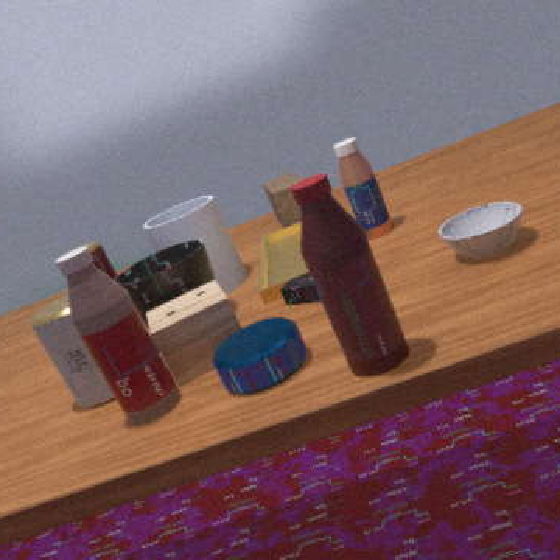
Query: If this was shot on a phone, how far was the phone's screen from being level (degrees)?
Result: 72 degrees.
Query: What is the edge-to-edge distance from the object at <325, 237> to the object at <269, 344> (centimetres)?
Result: 5.2 cm.
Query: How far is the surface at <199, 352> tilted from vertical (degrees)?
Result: 0 degrees.
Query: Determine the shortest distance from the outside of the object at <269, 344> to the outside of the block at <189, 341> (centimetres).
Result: 1.8 cm.
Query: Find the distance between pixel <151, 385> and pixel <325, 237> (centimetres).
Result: 23.6 cm.
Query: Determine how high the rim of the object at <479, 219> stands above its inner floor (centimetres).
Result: 2.5 cm.
